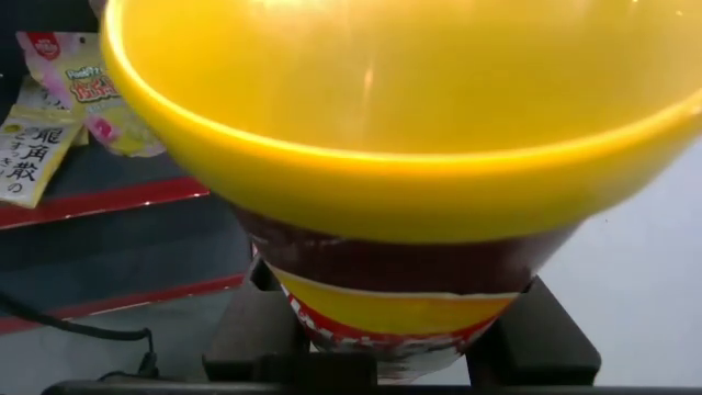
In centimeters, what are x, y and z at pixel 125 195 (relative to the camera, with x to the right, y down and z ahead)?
(-38.5, -1.0, 62.4)

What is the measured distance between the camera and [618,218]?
4.070ft

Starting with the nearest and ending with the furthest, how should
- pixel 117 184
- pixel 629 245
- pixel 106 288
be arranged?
pixel 117 184 → pixel 106 288 → pixel 629 245

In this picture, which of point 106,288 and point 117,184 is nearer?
point 117,184

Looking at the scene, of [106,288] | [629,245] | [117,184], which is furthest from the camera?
[629,245]

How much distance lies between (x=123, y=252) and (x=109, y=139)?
0.470 m

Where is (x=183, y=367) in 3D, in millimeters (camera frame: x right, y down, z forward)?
(-418, 415, 919)

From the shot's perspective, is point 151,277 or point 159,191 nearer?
point 159,191

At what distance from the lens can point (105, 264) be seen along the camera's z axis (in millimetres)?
940

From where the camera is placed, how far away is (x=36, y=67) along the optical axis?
51.8 cm

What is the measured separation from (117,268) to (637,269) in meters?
1.531

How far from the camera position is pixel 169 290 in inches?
36.35

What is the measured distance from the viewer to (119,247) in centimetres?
96.0

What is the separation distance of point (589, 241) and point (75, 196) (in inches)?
54.44

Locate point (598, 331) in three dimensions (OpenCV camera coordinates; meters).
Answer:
(0.735, 0.385, 1.084)

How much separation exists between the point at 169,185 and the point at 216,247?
1.214ft

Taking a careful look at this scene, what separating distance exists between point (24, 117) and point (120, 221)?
0.400m

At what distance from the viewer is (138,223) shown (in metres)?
0.988

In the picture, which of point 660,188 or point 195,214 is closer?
point 195,214

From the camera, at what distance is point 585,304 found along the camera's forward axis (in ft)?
3.634

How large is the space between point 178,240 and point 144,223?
11.2 centimetres

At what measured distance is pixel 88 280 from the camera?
3.033ft

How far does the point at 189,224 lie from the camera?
0.991 meters
